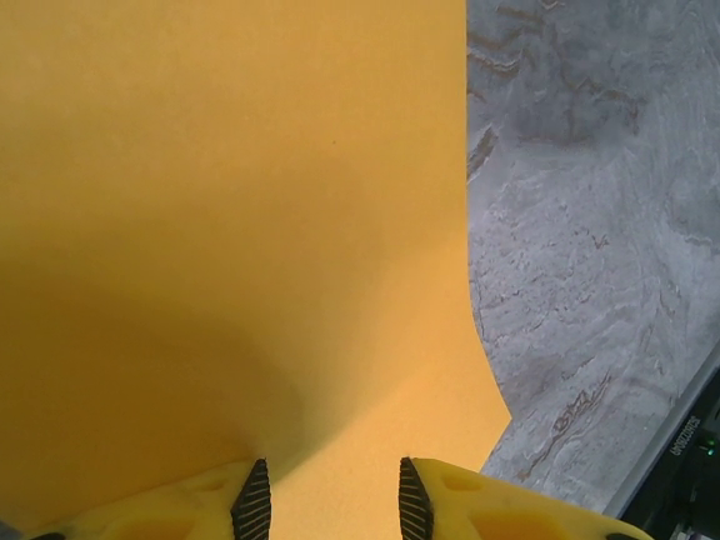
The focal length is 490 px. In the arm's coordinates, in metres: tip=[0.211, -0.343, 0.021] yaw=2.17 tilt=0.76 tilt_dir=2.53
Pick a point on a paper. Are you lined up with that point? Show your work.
Paper: pixel (195, 225)
Spot straight below the gripper: (298, 463)
Gap right in the image ≈ -0.021 m
Gap up in the image ≈ 0.049 m
Image right, in the arm's axes = (cos(yaw), sin(yaw)) = (cos(2.17), sin(2.17)) = (-0.564, 0.826)
Image up, in the arm's axes = (-sin(yaw), cos(yaw)) = (-0.826, -0.564)
Move = gap right * image right + gap up * image up = -0.021 * (-0.564, 0.826) + 0.049 * (-0.826, -0.564) = (-0.029, -0.045) m
Goal = tip + move = (0.211, -0.343) + (-0.029, -0.045) = (0.182, -0.388) m
Length of the move = sqrt((-0.029)^2 + (-0.045)^2) = 0.054 m
Lined up (within 0.02 m)? 0.054 >= 0.02, so no
